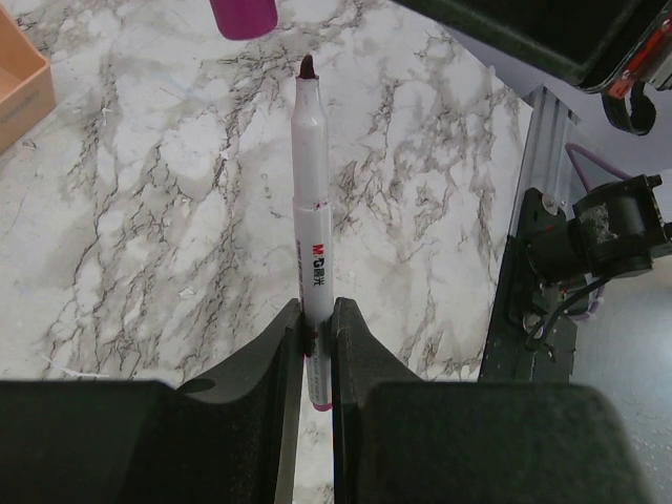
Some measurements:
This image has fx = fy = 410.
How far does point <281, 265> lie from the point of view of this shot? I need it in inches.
13.3 inches.
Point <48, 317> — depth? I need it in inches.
9.9 inches.
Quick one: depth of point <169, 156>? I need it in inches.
12.6 inches.
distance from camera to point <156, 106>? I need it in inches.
12.9 inches.
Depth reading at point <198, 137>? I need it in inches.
13.3 inches.
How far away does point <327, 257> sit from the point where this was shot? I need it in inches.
4.4 inches.
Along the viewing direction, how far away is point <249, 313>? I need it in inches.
12.3 inches.
